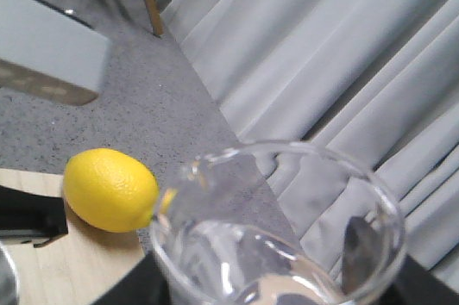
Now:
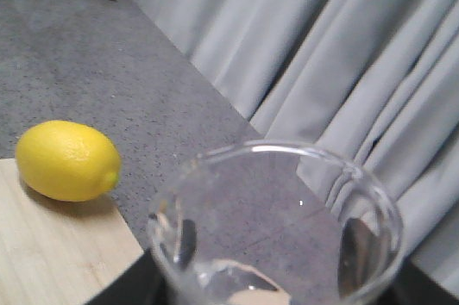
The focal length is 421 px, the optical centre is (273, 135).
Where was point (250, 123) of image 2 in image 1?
[267, 182]
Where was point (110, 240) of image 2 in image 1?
hidden
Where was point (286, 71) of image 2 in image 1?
[312, 138]
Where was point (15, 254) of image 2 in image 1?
[46, 273]
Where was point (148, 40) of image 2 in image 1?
[185, 80]
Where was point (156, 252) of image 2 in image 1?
on the gripper
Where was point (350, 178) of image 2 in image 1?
moved
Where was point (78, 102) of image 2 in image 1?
[116, 129]
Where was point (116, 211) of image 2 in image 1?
[140, 247]
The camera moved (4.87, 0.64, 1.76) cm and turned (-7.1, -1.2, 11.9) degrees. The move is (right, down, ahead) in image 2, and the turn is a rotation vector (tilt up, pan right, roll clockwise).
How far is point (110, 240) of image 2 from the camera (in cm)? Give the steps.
Match in image 1: hidden, so can't triangulate
Estimated depth ≈ 36.3 cm
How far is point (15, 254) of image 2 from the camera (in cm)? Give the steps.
Match in image 1: (46, 273)
Lens distortion: small
Without the rotation = (46, 273) rotated by (7.1, 1.2, -11.9) degrees = (92, 257)
Shift in x = 92 - 15 = 77 px
Pixels from centre = 92 - 273 = -181 px
Depth = (focal length × move right - pixels from centre × move ahead) / shift = (421 × 4.87 - (-181) × 1.76) / 77 = (2050.27 - (-318.56)) / 77 = 2368.83 / 77 = 30.8 cm
